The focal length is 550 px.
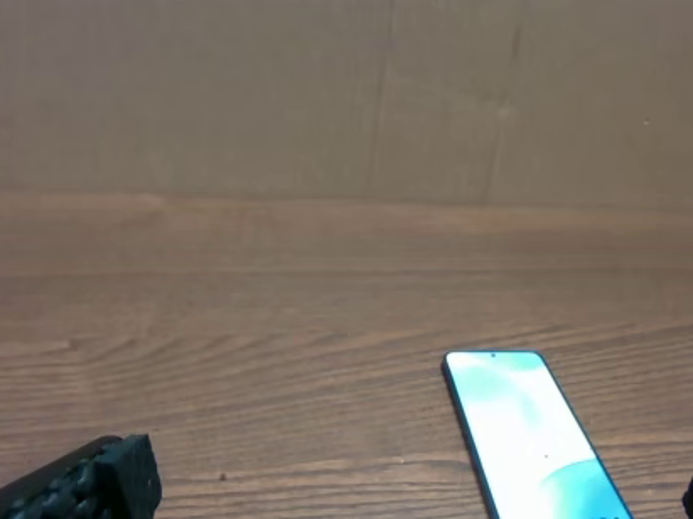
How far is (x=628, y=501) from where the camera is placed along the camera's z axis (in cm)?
28.8

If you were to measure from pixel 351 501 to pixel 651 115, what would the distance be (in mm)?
597

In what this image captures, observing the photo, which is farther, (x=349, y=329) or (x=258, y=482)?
(x=349, y=329)

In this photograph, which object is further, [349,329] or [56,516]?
[349,329]

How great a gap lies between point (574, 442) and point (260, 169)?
0.426 meters

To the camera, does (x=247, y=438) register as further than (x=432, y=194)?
No

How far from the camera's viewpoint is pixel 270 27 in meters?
0.545

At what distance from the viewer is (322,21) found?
54.8cm

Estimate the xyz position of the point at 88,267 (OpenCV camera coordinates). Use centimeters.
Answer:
(-20.5, 0.7, 46.1)

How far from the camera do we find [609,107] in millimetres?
626

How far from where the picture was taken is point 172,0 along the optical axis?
0.525m

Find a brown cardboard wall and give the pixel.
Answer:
[402,88]

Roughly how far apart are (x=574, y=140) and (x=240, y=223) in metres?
0.403

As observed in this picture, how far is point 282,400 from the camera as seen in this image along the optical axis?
34.2 centimetres

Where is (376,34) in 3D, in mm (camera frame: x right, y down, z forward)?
(32, -228, 559)

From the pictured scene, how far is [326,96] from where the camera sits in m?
0.581

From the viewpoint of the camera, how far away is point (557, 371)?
15.12 inches
